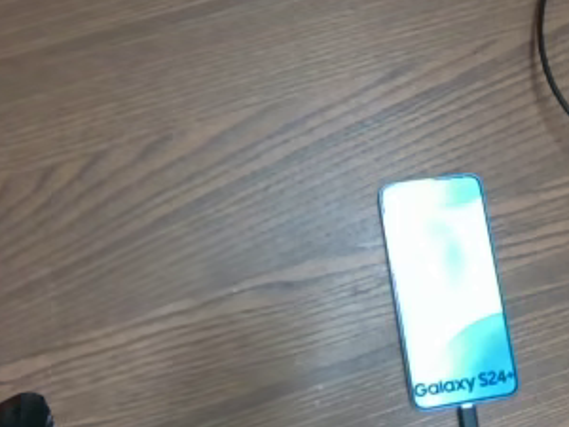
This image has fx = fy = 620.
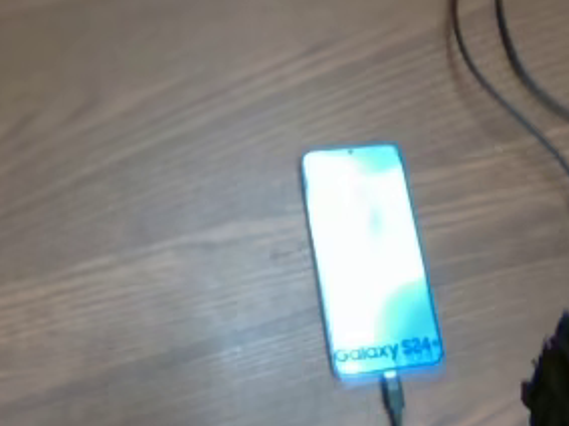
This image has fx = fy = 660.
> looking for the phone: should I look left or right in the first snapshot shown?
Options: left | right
right
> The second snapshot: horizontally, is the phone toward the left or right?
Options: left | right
right
